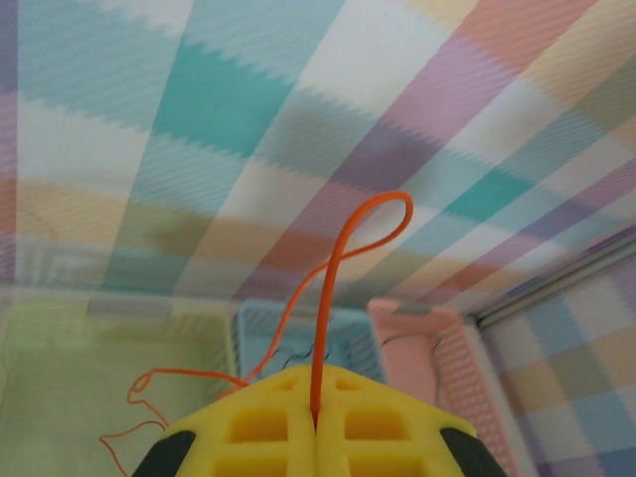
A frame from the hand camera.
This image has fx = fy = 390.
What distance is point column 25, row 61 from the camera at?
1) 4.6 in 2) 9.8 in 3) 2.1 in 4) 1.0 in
2
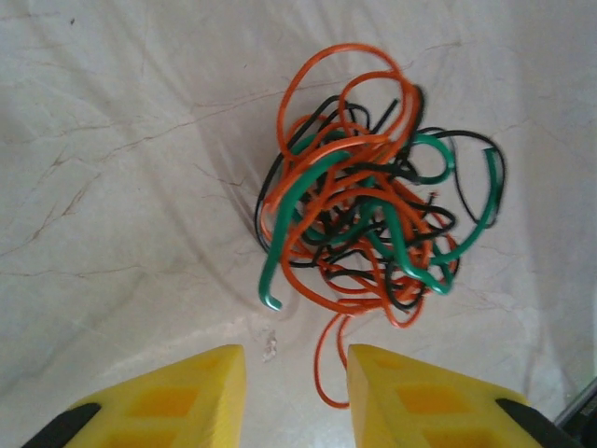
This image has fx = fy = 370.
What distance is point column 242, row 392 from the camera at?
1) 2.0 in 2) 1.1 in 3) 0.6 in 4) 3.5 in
4
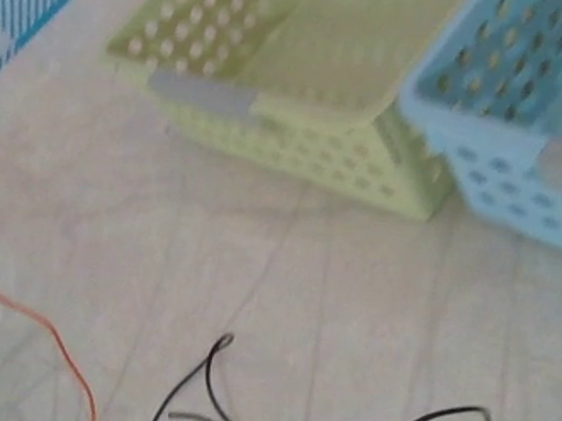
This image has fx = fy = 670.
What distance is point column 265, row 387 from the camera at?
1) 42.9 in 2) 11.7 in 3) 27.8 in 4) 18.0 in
2
